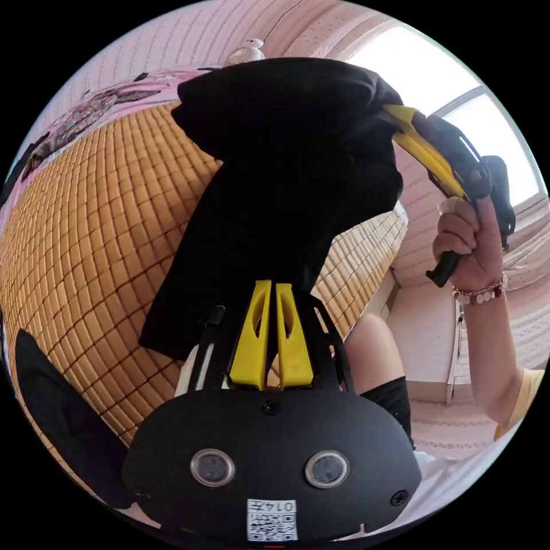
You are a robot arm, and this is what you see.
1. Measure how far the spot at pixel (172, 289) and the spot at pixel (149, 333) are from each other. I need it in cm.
5.9
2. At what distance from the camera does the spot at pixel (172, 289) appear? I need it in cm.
16.4
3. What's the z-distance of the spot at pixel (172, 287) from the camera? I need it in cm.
16.5
